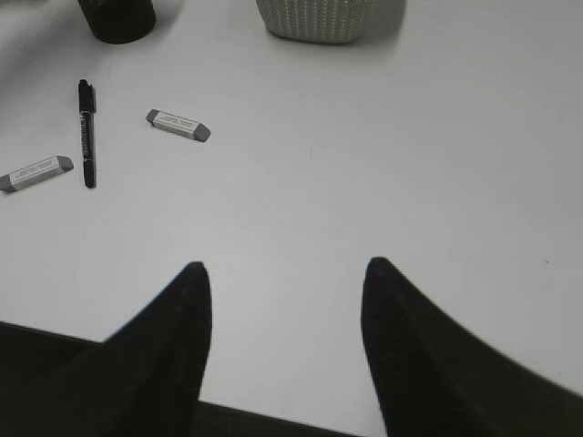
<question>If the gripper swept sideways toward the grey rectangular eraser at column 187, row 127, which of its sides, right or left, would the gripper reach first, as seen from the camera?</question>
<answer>right</answer>
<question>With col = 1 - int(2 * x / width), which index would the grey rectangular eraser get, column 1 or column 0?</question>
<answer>column 1</answer>
